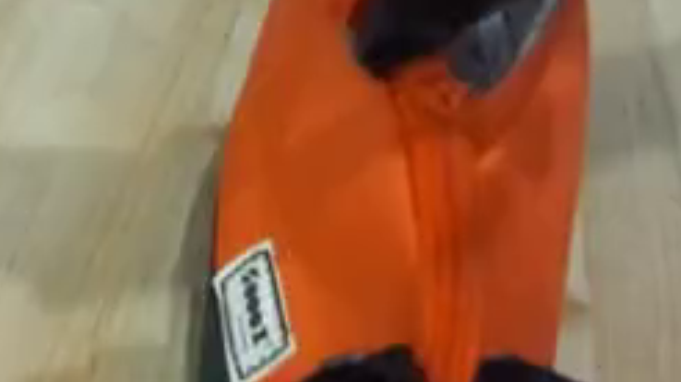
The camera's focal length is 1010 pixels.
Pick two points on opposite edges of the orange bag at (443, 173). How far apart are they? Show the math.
Physical span ≈ 9.2 cm
Edge pixels: (224, 145), (576, 190)
Span in the image = √((576 − 224)² + (190 − 145)²) = 355 px
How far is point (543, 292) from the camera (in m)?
0.233
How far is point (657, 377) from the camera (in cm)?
30.9
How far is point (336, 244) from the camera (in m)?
0.233
